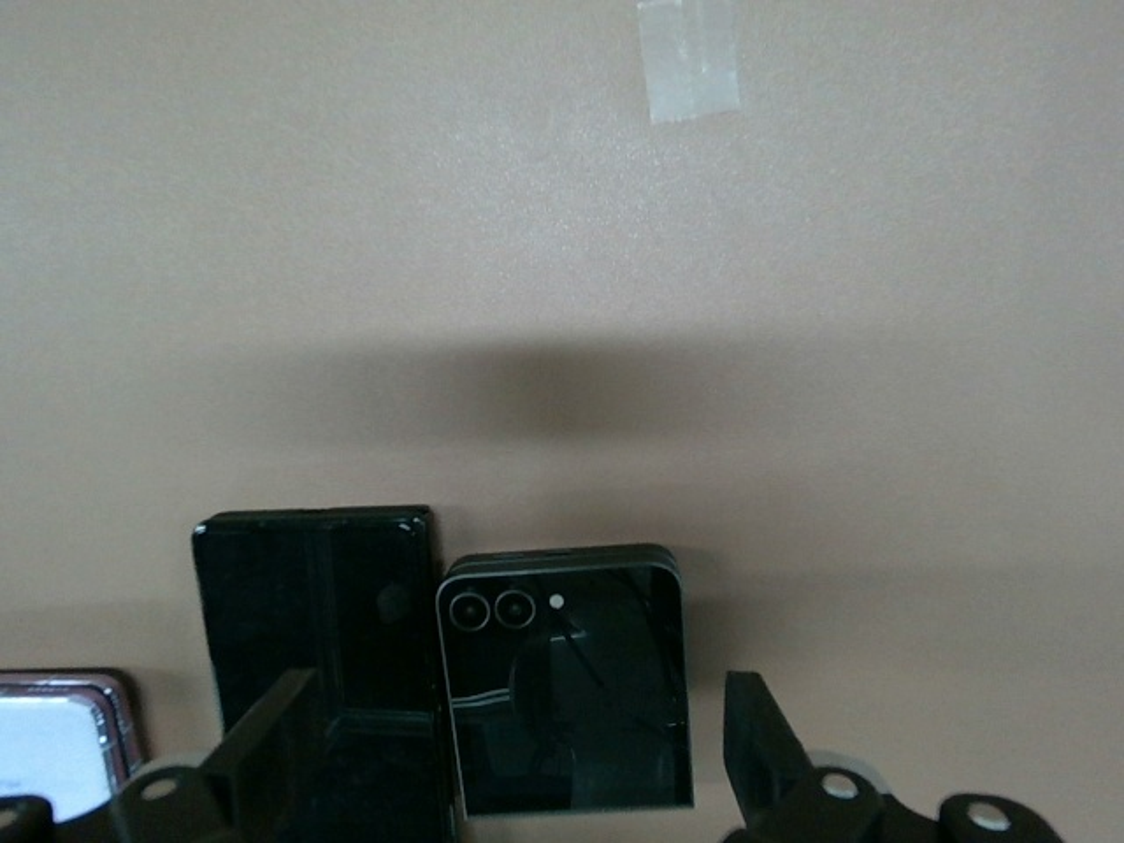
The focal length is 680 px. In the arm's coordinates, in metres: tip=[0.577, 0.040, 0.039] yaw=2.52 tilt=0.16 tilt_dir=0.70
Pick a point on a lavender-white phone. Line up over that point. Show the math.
Lavender-white phone: pixel (57, 736)
Going straight down, the gripper lands at: (536, 614)
Gap right in the picture ≈ -0.148 m
Gap up in the picture ≈ -0.039 m
Picture right, in the arm's axes = (cos(yaw), sin(yaw)) = (cos(2.52), sin(2.52)) = (-0.813, 0.582)
Picture up, in the arm's axes = (-sin(yaw), cos(yaw)) = (-0.582, -0.813)
Move = gap right · picture right + gap up · picture up = -0.148 · (-0.813, 0.582) + (-0.039) · (-0.582, -0.813) = (0.143, -0.054) m
Target = tip + move = (0.577, 0.040) + (0.143, -0.054) = (0.720, -0.014) m
Distance to move = √(0.143² + (-0.054)²) = 0.153 m
Lined up to begin with (within 0.02 m)? 0.153 ≥ 0.02, so no
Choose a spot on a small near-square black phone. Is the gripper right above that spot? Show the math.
Small near-square black phone: pixel (566, 685)
Going straight down, the gripper lands at: (536, 614)
Gap right in the picture ≈ 0.008 m
Gap up in the picture ≈ -0.024 m
Picture right, in the arm's axes = (cos(yaw), sin(yaw)) = (cos(2.52), sin(2.52)) = (-0.813, 0.582)
Picture up, in the arm's axes = (-sin(yaw), cos(yaw)) = (-0.582, -0.813)
Move = gap right · picture right + gap up · picture up = 0.008 · (-0.813, 0.582) + (-0.024) · (-0.582, -0.813) = (0.007, 0.024) m
Target = tip + move = (0.577, 0.040) + (0.007, 0.024) = (0.584, 0.064) m
Distance to move = √(0.007² + 0.024²) = 0.025 m
Lined up (within 0.02 m)? 0.025 ≥ 0.02, so no
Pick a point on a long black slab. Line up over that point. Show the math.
Long black slab: pixel (317, 613)
Going straight down, the gripper lands at: (536, 614)
Gap right in the picture ≈ -0.066 m
Gap up in the picture ≈ -0.001 m
Picture right, in the arm's axes = (cos(yaw), sin(yaw)) = (cos(2.52), sin(2.52)) = (-0.813, 0.582)
Picture up, in the arm's axes = (-sin(yaw), cos(yaw)) = (-0.582, -0.813)
Move = gap right · picture right + gap up · picture up = -0.066 · (-0.813, 0.582) + (-0.001) · (-0.582, -0.813) = (0.054, -0.038) m
Target = tip + move = (0.577, 0.040) + (0.054, -0.038) = (0.631, 0.002) m
Distance to move = √(0.054² + (-0.038)²) = 0.066 m
Lined up to begin with (within 0.02 m)? 0.066 ≥ 0.02, so no
